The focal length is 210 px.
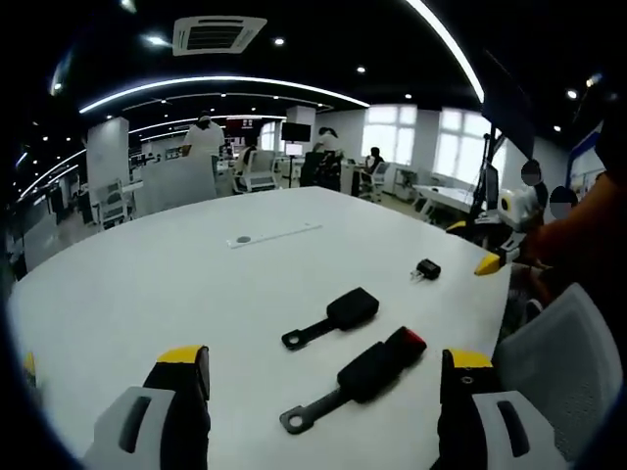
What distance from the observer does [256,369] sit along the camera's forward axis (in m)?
0.221

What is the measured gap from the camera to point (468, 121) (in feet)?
10.031

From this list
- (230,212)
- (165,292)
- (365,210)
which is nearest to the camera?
(165,292)

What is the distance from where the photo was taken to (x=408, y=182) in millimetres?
4339

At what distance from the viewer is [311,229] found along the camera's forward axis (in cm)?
62.0

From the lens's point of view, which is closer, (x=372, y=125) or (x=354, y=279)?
(x=354, y=279)

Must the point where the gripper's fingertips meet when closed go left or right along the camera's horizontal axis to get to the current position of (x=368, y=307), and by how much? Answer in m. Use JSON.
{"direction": "right", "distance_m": 0.067}

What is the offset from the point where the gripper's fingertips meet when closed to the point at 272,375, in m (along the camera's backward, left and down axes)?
(-0.102, 0.066, 0.098)

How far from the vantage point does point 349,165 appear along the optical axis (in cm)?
394.9

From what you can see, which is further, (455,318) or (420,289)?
(420,289)

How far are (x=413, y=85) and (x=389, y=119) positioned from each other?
1352 mm

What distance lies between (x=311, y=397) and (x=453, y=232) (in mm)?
365

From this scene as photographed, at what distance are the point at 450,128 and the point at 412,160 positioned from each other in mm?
1268

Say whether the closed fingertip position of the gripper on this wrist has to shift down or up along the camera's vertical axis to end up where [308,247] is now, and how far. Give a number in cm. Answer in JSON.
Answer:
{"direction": "up", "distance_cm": 6.4}

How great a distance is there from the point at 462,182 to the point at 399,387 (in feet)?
15.673

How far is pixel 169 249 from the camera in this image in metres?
0.442

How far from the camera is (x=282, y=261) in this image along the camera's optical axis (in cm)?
44.9

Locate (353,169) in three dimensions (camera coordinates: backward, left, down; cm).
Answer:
(-396.7, -60.0, -161.4)

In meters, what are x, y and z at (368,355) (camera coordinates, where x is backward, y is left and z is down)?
(-0.222, -0.054, 0.128)

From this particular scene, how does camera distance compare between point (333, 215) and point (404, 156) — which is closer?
point (333, 215)

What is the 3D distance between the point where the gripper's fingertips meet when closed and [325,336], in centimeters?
18.1

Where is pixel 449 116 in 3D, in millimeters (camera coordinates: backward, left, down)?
(-3349, -2853, -3034)

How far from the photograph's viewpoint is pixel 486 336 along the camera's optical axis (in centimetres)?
26.9

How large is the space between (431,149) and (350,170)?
6.803ft

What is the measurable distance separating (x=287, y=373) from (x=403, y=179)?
193.98 inches

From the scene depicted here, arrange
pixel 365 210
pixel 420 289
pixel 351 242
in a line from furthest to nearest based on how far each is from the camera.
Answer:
pixel 365 210
pixel 351 242
pixel 420 289

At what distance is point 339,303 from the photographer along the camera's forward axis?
30.8 centimetres
